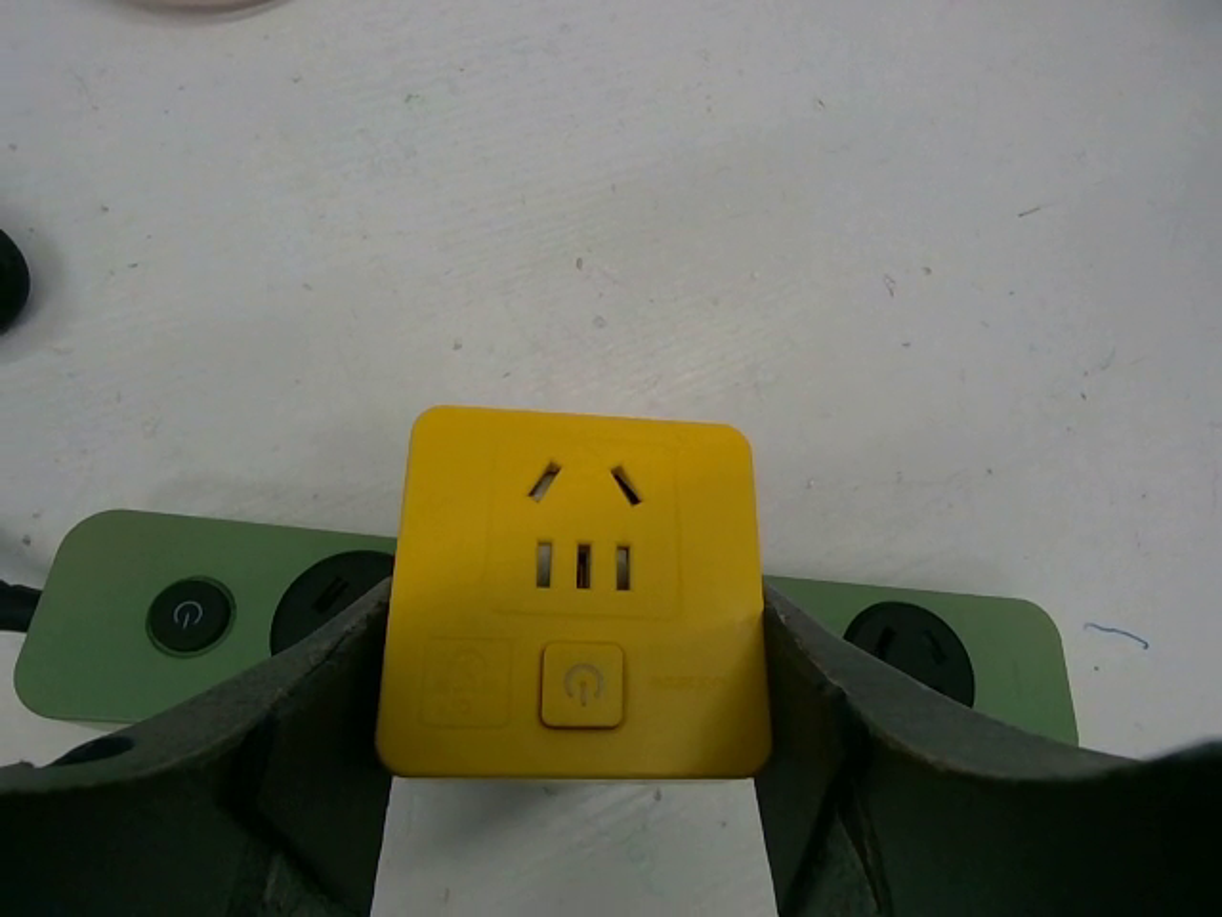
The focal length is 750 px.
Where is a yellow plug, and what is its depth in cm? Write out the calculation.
Pixel: (573, 593)
Opposite edges: (392, 591), (762, 596)
Span in pixels = sqrt((762 - 392)^2 + (596 - 591)^2) = 370 px
Physical span: about 5.7 cm
Distance from the camera = focal length * physical span / span in pixels = 750 * 5.7 / 370 = 11.6 cm
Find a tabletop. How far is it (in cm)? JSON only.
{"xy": [860, 230], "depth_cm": 24.2}
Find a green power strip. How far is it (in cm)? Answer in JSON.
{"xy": [115, 612], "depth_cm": 16.0}
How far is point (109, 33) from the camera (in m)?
0.207
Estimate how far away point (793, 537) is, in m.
0.222
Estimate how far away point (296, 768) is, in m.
0.086
